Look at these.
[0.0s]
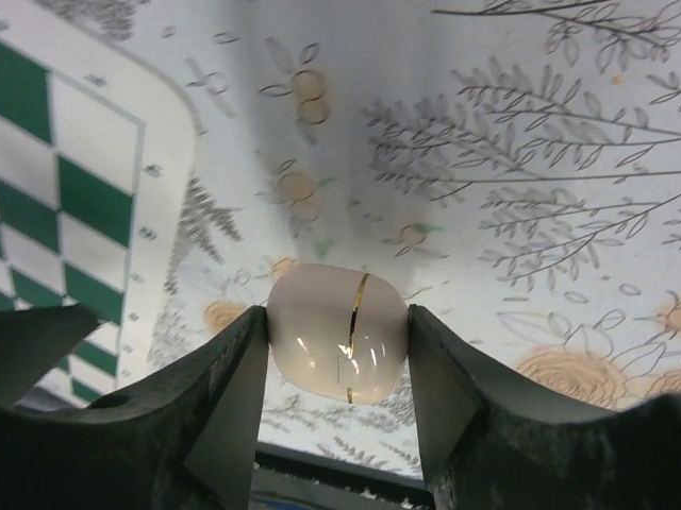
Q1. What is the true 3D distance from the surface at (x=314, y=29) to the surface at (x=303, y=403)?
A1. 19.4 cm.

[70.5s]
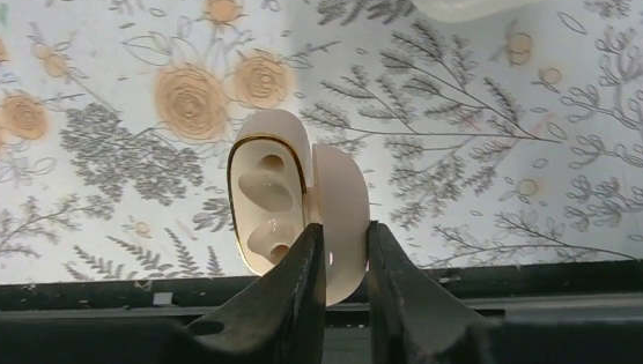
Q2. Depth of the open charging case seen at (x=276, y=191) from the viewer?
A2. 14.9 cm.

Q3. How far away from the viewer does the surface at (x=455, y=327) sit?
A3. 7.2 cm.

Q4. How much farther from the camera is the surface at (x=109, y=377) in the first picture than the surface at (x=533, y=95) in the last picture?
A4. 10.4 cm.

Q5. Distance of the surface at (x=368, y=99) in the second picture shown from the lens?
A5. 23.6 cm.

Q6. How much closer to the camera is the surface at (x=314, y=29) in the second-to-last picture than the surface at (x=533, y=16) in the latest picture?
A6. 7.8 cm.

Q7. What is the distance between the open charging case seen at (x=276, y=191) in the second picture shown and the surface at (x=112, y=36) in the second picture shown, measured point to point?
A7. 15.9 cm.

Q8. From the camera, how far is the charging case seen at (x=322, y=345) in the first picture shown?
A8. 13.1 cm.

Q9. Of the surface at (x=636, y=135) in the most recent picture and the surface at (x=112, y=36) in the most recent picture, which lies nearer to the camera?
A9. The surface at (x=636, y=135) in the most recent picture.

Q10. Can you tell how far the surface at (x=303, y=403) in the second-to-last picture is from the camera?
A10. 25.5 cm.

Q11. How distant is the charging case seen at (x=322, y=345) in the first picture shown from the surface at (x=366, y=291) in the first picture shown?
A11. 2.0 cm.

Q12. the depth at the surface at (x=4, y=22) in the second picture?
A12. 26.6 cm.

